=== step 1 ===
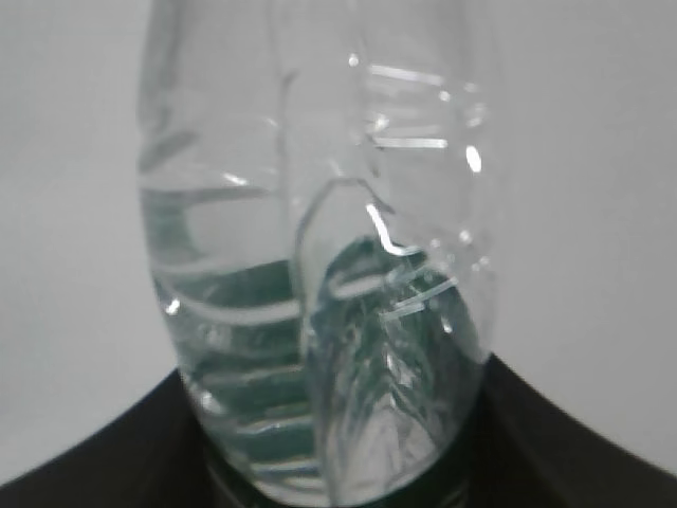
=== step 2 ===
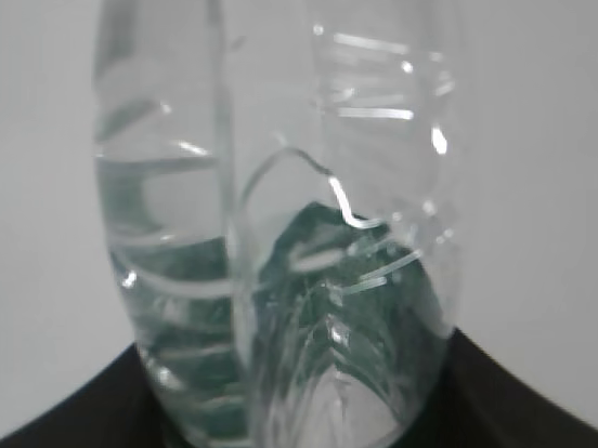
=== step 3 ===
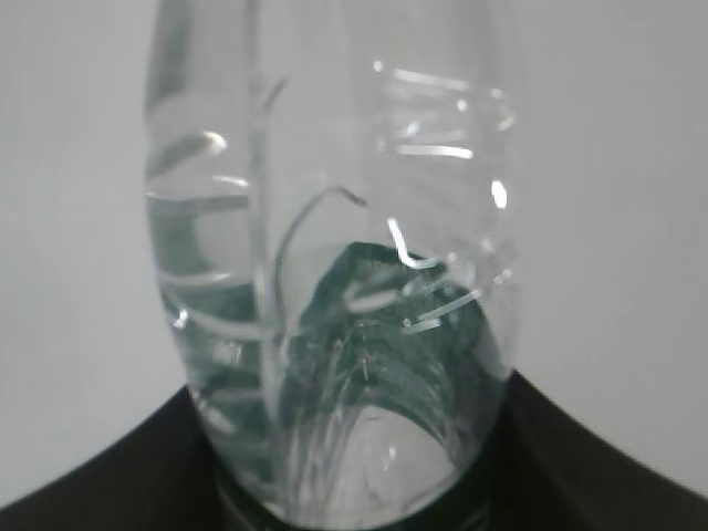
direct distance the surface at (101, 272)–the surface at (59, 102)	11.0 cm
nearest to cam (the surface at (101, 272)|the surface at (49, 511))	the surface at (49, 511)
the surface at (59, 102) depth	32.5 cm
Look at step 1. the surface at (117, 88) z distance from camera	36.0 cm
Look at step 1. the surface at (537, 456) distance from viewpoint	6.9 cm
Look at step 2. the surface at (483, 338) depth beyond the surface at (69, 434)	27.3 cm
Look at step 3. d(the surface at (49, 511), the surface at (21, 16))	31.4 cm
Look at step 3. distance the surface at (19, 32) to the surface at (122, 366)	22.5 cm
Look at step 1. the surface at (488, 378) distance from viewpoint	9.3 cm
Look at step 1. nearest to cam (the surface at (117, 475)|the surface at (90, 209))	the surface at (117, 475)
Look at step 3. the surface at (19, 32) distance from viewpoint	29.3 cm
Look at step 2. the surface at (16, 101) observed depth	31.6 cm
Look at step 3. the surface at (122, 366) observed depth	39.3 cm
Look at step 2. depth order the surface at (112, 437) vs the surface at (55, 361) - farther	the surface at (55, 361)
